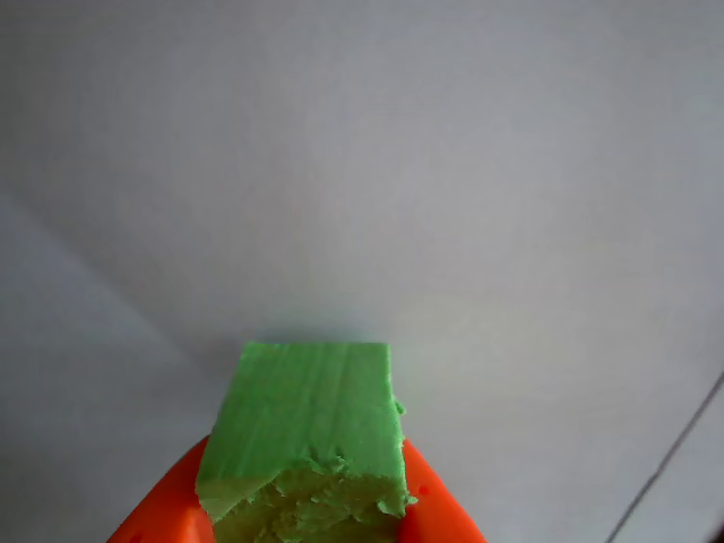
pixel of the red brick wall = red brick wall not found
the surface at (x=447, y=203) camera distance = 9.2cm
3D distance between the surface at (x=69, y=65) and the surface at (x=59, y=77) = 0.3cm
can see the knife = 0
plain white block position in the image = no plain white block in view
